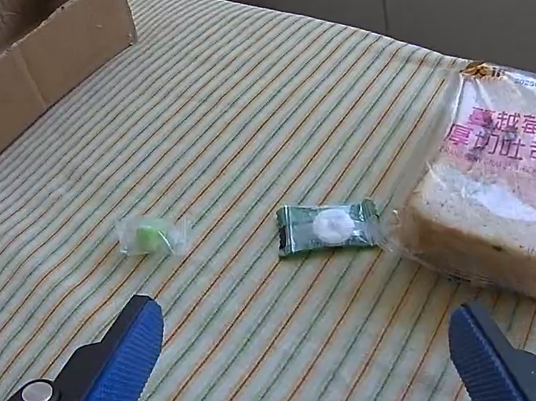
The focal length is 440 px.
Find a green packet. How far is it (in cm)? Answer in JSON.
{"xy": [308, 229], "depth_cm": 19.6}
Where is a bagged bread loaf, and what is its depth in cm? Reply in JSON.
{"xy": [503, 206], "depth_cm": 16.1}
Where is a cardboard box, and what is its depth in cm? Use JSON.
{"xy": [34, 39], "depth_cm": 24.2}
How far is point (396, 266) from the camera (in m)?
0.188
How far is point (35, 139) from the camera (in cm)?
26.3
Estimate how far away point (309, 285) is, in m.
0.186
